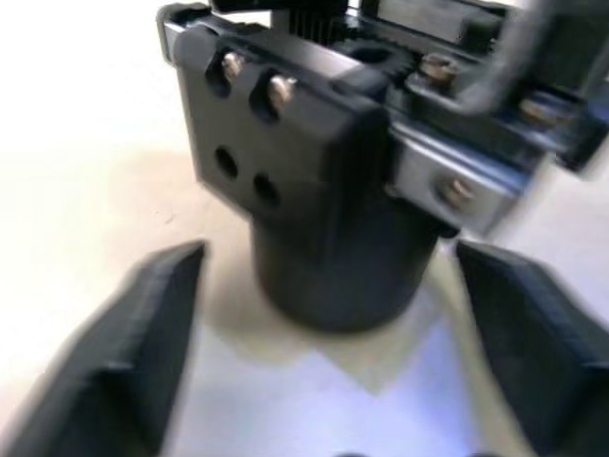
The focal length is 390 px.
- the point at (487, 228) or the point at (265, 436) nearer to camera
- the point at (487, 228)
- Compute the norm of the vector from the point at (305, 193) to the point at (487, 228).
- 2.9cm
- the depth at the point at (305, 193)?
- 6.6cm
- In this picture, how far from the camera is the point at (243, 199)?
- 7.9cm
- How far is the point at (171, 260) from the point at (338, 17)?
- 6.1cm
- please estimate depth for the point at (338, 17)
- 8.1cm
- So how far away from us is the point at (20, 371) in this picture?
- 9.2cm
